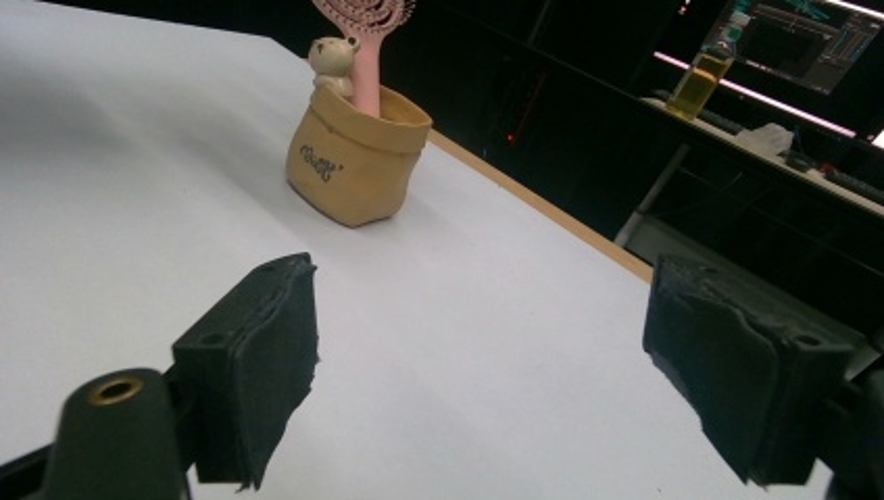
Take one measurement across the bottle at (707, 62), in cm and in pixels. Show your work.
Physical size ≈ 7.9 cm
Edges: (696, 55), (724, 73)
Size in pixels = √((724 − 696)² + (73 − 55)²) = 33 px
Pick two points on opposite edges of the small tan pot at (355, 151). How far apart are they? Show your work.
Physical size ≈ 7.6 cm
Edges: (297, 131), (409, 173)
Size in pixels = √((409 − 297)² + (173 − 131)²) = 120 px
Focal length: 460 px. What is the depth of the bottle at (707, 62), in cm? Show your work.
Distance from the camera = focal length × physical size ÷ size in pixels = 460 × 7.9 ÷ 33 = 110.1 cm
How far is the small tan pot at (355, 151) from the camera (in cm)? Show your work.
Distance from the camera = focal length × physical size ÷ size in pixels = 460 × 7.6 ÷ 120 = 29.1 cm
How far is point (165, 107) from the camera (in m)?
0.345
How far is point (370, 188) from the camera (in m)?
0.286
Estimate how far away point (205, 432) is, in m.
0.064
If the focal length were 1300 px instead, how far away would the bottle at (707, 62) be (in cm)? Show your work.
Distance from the camera = focal length × physical size ÷ size in pixels = 1300 × 7.9 ÷ 33 = 311.2 cm
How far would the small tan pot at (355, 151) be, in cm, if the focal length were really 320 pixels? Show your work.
Distance from the camera = focal length × physical size ÷ size in pixels = 320 × 7.6 ÷ 120 = 20.3 cm
